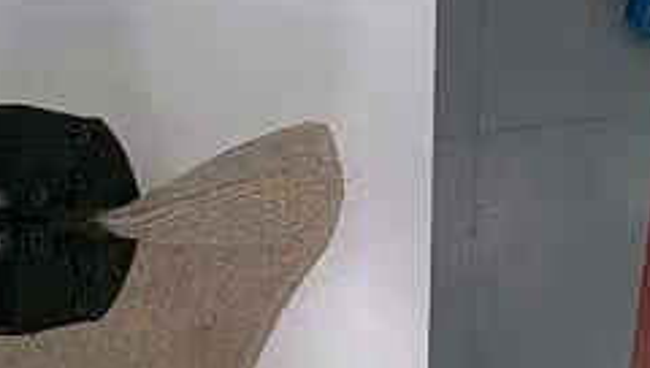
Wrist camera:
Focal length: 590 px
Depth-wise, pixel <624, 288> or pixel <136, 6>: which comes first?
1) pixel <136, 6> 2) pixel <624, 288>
1)

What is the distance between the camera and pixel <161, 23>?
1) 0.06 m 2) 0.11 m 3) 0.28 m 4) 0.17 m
3)

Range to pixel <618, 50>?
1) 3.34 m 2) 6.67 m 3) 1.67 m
3)

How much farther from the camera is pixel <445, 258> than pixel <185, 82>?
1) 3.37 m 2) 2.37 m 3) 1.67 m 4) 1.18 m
4)

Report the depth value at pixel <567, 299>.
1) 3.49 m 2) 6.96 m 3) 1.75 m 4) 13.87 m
3)

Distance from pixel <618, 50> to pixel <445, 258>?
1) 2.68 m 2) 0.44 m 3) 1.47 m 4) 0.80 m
4)

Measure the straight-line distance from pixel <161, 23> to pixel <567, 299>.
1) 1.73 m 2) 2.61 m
1)

